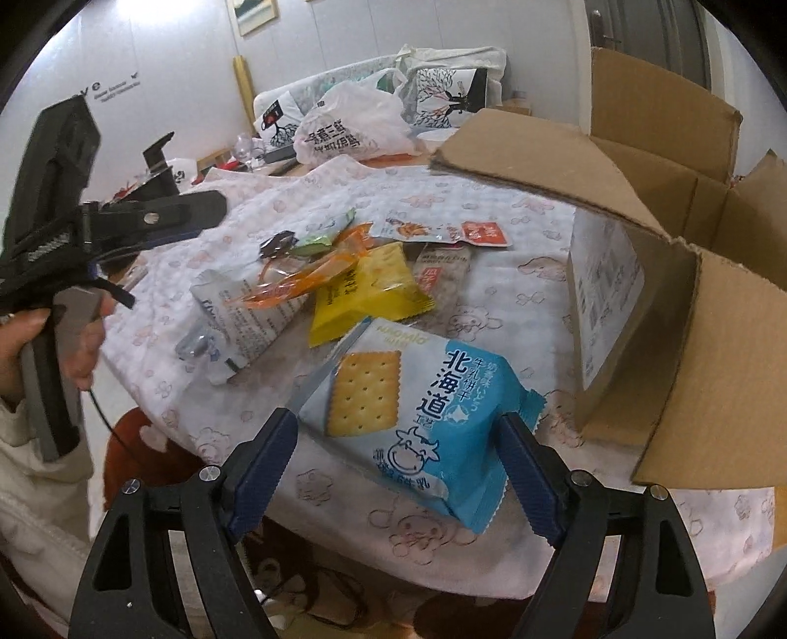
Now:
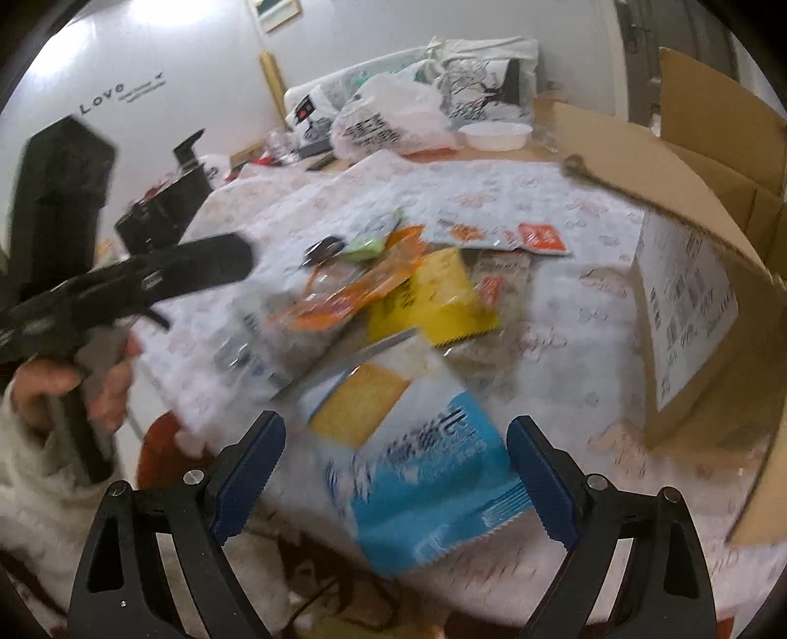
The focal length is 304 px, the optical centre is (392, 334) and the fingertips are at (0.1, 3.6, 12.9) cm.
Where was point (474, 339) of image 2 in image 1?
[411, 321]
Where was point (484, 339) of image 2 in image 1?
[420, 320]
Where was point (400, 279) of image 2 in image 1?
[343, 267]
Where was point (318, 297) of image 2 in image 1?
[271, 284]
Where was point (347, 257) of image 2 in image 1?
[299, 251]
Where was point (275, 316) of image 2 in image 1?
[230, 301]
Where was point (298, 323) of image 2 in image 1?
[251, 307]
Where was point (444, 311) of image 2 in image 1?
[384, 296]
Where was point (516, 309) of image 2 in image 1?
[453, 294]
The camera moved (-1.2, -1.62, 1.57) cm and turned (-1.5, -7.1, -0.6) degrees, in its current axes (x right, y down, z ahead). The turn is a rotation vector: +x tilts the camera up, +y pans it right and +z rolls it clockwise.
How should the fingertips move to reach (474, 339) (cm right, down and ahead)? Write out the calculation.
In image 1: (411, 321)
Lens distortion: small
With the camera's turn undone = (411, 321) rotated by (1.5, 7.1, 0.6) degrees = (450, 313)
Disparity in y = 313 - 339 = -26 px
Pixels from centre = 313 - 334 = -21 px
Depth = (focal length * move down - pixels from centre * move ahead) / disparity = (304 * (-1.62) - (-21) * 1.57) / (-26) = (-492.48 - (-32.97)) / (-26) = -459.51 / (-26) = 17.7 cm
Right of the camera = (x - centre x) * depth / focal length = (474 - 392) * 17.7 / 304 = 4.8 cm
Down from the camera = (y - centre y) * depth / focal length = (339 - 334) * 17.7 / 304 = 0.3 cm
From the fingertips = (right, down, depth) - fingertips = (4.8, 0.3, 17.7) - (0.1, 3.6, 12.9) = (4.7, -3.3, 4.8) cm
Between the fingers? no
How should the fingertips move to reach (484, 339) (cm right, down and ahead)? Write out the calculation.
In image 1: (420, 320)
Lens distortion: small
With the camera's turn undone = (420, 320) rotated by (1.5, 7.1, 0.6) degrees = (459, 312)
Disparity in y = 312 - 339 = -27 px
Pixels from centre = 312 - 334 = -22 px
Depth = (focal length * move down - pixels from centre * move ahead) / disparity = (304 * (-1.62) - (-22) * 1.57) / (-27) = (-492.48 - (-34.54)) / (-27) = -457.94 / (-27) = 17.0 cm
Right of the camera ≈ 5.3 cm
Down from the camera ≈ 0.3 cm
From the fingertips = (right, down, depth) - fingertips = (5.3, 0.3, 17.0) - (0.1, 3.6, 12.9) = (5.2, -3.3, 4.1) cm
Between the fingers? no
